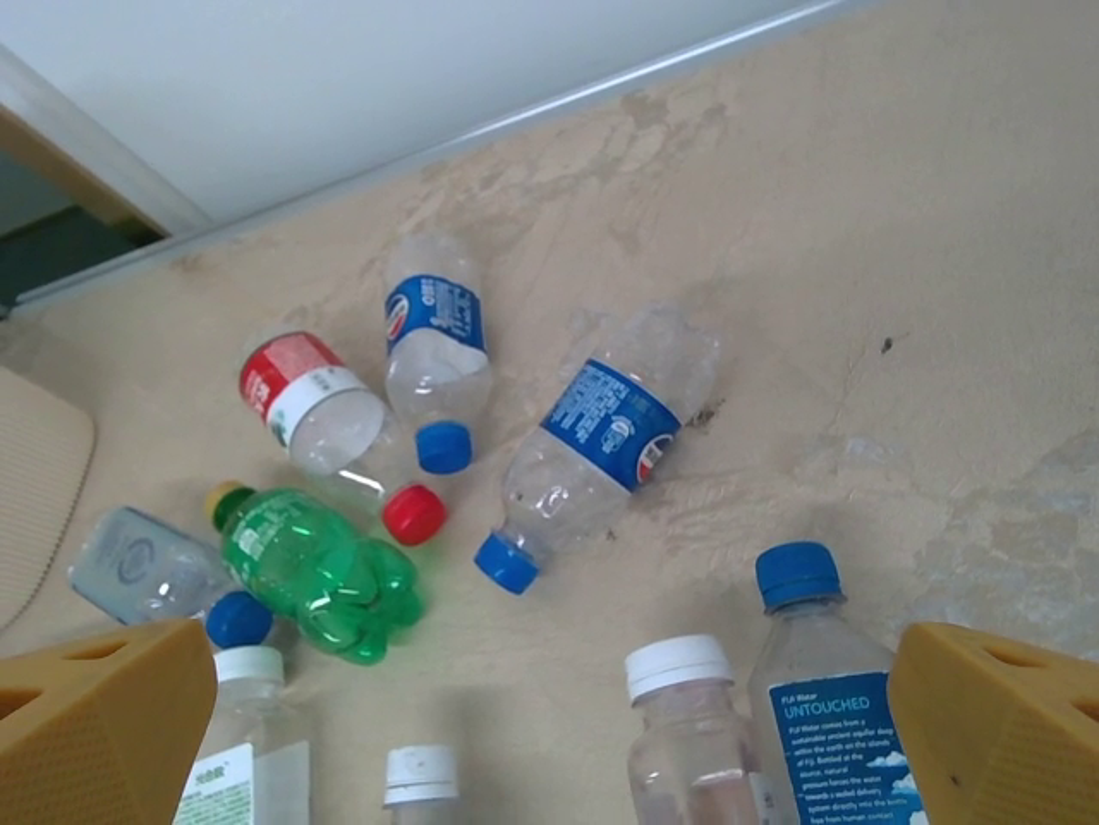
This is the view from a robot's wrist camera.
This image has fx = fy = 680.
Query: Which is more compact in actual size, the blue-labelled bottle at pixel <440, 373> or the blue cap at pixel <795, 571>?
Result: blue cap
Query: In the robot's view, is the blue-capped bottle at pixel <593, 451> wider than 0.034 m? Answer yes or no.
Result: Yes
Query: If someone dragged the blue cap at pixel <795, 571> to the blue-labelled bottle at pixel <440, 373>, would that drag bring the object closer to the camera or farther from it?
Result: farther
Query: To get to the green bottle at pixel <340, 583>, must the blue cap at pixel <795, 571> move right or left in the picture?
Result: left
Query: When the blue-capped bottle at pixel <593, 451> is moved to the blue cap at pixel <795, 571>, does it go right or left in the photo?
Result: right
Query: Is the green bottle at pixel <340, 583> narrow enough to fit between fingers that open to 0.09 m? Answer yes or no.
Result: Yes
